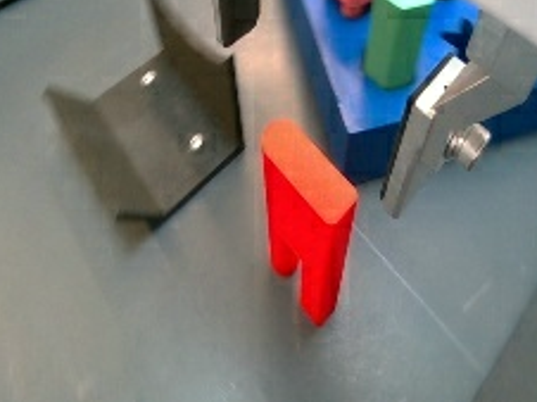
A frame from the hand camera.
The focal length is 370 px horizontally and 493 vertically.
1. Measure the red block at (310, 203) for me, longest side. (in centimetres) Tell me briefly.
Best guess, 9.9 cm.
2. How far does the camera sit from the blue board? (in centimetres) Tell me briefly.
Its depth is about 25.7 cm.
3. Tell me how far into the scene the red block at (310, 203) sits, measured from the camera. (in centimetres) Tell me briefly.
16.7 cm from the camera.
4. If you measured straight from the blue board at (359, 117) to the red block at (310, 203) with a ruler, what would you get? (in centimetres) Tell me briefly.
About 10.6 cm apart.
